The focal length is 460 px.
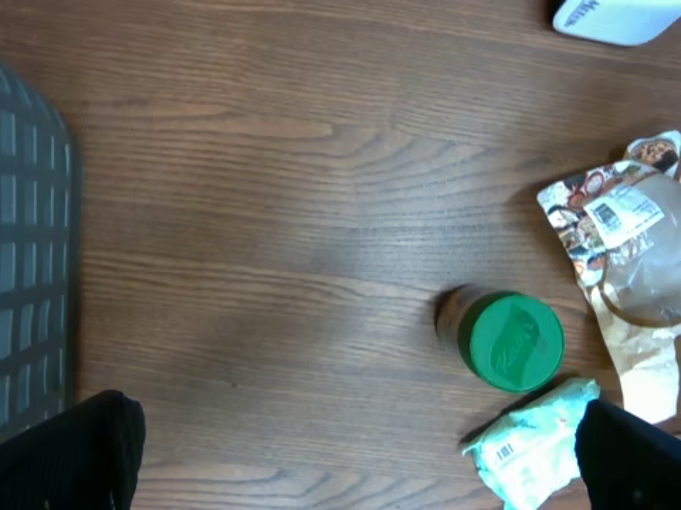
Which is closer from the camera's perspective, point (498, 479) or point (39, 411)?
point (39, 411)

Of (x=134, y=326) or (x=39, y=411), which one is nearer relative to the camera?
(x=39, y=411)

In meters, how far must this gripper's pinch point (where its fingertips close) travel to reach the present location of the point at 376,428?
0.306

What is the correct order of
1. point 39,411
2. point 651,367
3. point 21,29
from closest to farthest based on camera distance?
point 39,411, point 651,367, point 21,29

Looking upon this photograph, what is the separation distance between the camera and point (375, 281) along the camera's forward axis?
1.237 ft

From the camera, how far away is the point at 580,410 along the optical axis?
36.1cm

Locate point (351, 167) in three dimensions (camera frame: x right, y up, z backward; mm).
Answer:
(9, 71, -374)

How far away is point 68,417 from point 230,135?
1.041ft

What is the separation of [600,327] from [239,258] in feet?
0.977

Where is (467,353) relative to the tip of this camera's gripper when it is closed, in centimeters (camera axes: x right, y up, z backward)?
(8.2, -3.1, -20.7)

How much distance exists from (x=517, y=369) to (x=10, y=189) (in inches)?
12.38

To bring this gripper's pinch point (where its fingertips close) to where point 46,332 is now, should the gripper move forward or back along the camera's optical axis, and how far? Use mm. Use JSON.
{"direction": "forward", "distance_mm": 202}

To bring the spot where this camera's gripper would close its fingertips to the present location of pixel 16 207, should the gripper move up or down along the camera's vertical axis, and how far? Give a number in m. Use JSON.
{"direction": "up", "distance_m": 0.060}

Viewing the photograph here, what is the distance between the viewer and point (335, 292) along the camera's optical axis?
0.376 meters

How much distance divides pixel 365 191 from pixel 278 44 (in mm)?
137

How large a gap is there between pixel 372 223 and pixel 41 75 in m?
0.281

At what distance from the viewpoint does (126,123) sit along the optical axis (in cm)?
36.5

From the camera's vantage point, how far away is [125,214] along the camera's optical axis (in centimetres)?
36.6

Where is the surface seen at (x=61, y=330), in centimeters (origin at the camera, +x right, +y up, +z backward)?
(-19.1, -5.2, -32.1)

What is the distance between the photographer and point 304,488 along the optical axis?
37.8cm

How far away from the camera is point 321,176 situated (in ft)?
1.225

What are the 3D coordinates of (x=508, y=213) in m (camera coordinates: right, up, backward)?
(0.141, 0.035, -0.382)

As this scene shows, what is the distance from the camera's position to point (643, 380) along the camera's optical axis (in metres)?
0.336

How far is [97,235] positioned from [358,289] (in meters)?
0.209

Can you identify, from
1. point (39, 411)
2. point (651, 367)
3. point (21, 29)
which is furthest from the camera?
point (21, 29)

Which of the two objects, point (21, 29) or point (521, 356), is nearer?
point (521, 356)

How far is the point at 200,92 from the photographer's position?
0.368 meters
